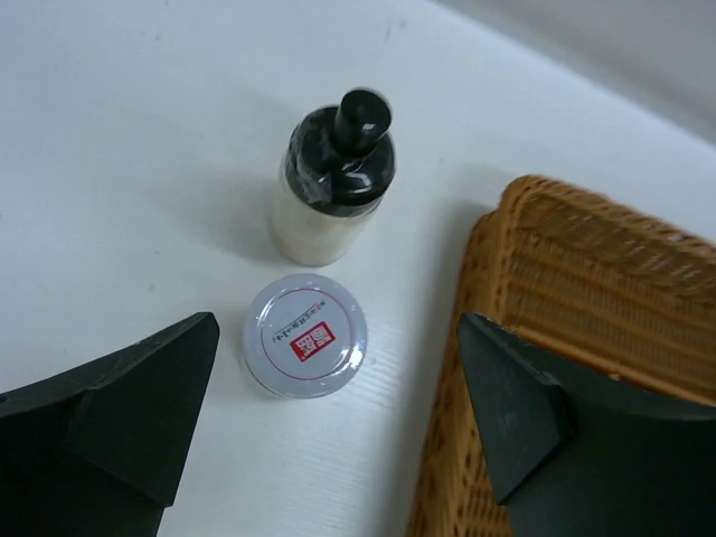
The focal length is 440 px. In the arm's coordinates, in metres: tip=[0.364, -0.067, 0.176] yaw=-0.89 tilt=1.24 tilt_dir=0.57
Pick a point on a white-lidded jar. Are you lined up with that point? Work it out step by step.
White-lidded jar: pixel (304, 337)
Going straight down, the gripper lands at: (298, 354)
Offset right in the image ≈ 0.003 m
Offset up in the image ≈ 0.008 m
Image right, in the arm's axes = (cos(yaw), sin(yaw)) = (cos(-0.89), sin(-0.89)) = (0.629, -0.777)
Image up, in the arm's axes = (-sin(yaw), cos(yaw)) = (0.777, 0.629)
Move = offset right × image right + offset up × image up = 0.003 × (0.629, -0.777) + 0.008 × (0.777, 0.629) = (0.008, 0.003) m
New position = tip + move = (0.364, -0.067) + (0.008, 0.003) = (0.372, -0.064) m
Length of the move = √(0.008² + 0.003²) = 0.009 m
Lined up (within 0.02 m)? 0.009 < 0.02, so yes
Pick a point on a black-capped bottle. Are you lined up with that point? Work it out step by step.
Black-capped bottle: pixel (337, 168)
Going straight down, the gripper lands at: (298, 354)
Offset right in the image ≈ 0.013 m
Offset up in the image ≈ 0.090 m
Image right, in the arm's axes = (cos(yaw), sin(yaw)) = (cos(-0.89), sin(-0.89)) = (0.629, -0.777)
Image up, in the arm's axes = (-sin(yaw), cos(yaw)) = (0.777, 0.629)
Move = offset right × image right + offset up × image up = 0.013 × (0.629, -0.777) + 0.090 × (0.777, 0.629) = (0.078, 0.047) m
New position = tip + move = (0.364, -0.067) + (0.078, 0.047) = (0.442, -0.020) m
Length of the move = √(0.078² + 0.047²) = 0.091 m
Lined up (within 0.02 m)? 0.091 ≥ 0.02, so no
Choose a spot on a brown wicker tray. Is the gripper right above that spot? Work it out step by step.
Brown wicker tray: pixel (604, 281)
Going straight down, the gripper lands at: (298, 354)
Offset right in the image ≈ 0.281 m
Offset up in the image ≈ 0.085 m
Image right, in the arm's axes = (cos(yaw), sin(yaw)) = (cos(-0.89), sin(-0.89)) = (0.629, -0.777)
Image up, in the arm's axes = (-sin(yaw), cos(yaw)) = (0.777, 0.629)
Move = offset right × image right + offset up × image up = 0.281 × (0.629, -0.777) + 0.085 × (0.777, 0.629) = (0.243, -0.165) m
New position = tip + move = (0.364, -0.067) + (0.243, -0.165) = (0.607, -0.232) m
Length of the move = √(0.243² + (-0.165)²) = 0.294 m
Lined up (within 0.02 m)? 0.294 ≥ 0.02, so no
